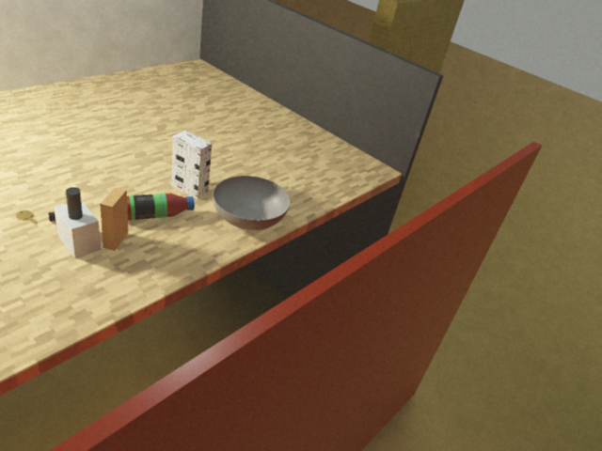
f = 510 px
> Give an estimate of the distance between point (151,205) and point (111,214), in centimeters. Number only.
12.2
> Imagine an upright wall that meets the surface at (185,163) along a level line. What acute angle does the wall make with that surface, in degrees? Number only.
0
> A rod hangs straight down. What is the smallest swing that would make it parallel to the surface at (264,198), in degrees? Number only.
45
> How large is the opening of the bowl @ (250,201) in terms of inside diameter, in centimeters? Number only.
16.0
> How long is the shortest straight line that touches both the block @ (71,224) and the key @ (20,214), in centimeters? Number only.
5.9
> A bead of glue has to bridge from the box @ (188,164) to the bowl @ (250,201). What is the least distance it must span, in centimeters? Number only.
4.5
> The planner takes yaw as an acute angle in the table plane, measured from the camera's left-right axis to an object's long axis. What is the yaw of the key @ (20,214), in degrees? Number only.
33
